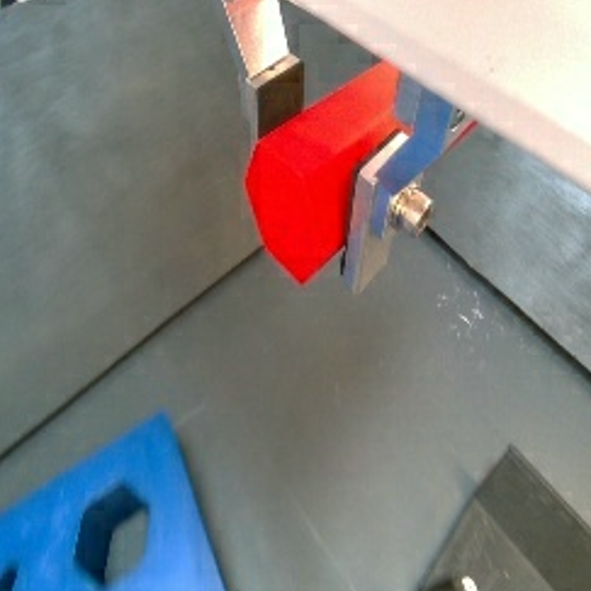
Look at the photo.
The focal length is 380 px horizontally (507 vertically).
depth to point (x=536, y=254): 14.1 in
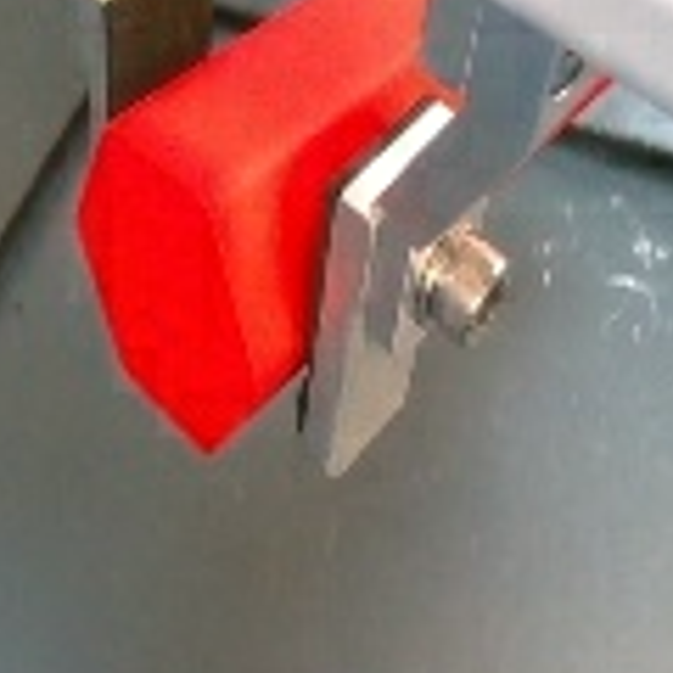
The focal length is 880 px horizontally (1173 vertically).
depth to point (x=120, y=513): 8.3 in
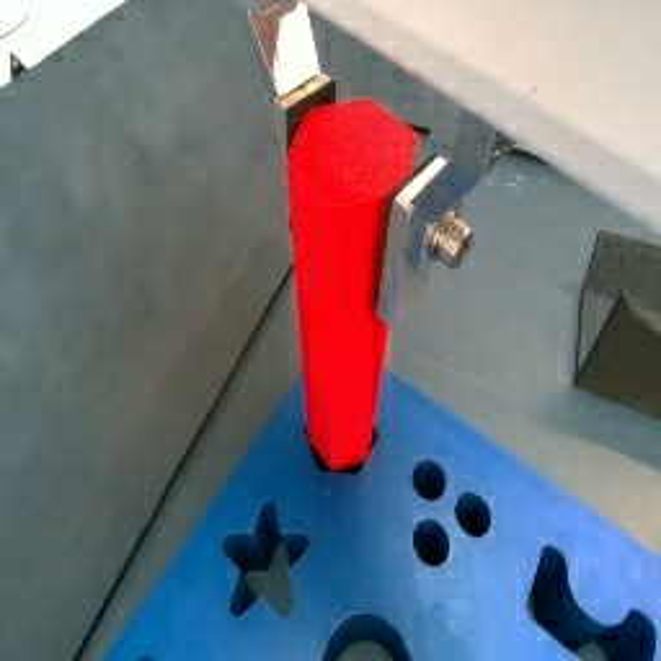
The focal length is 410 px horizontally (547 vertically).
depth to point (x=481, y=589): 7.8 in
